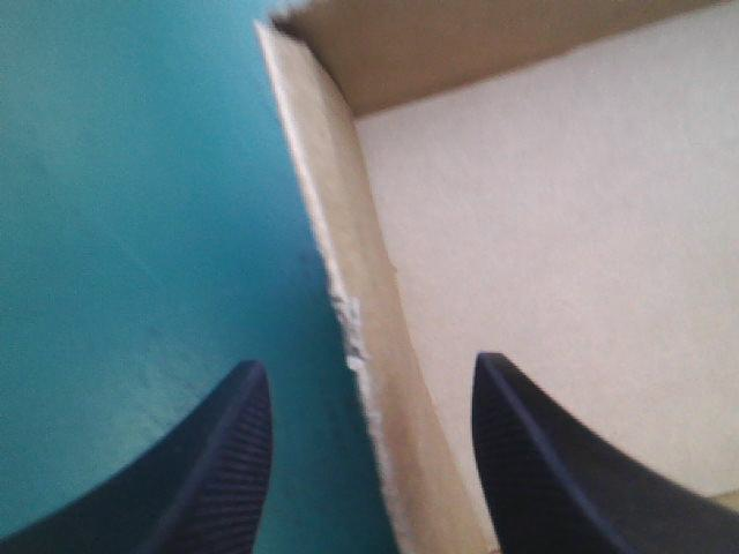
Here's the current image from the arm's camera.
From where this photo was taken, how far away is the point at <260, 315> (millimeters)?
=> 253
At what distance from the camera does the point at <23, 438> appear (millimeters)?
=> 263
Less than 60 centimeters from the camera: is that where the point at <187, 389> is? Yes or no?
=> Yes.
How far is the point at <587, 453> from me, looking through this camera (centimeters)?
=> 7.9
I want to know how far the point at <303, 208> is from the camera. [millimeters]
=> 249
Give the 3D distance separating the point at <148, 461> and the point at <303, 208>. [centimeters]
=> 17.5
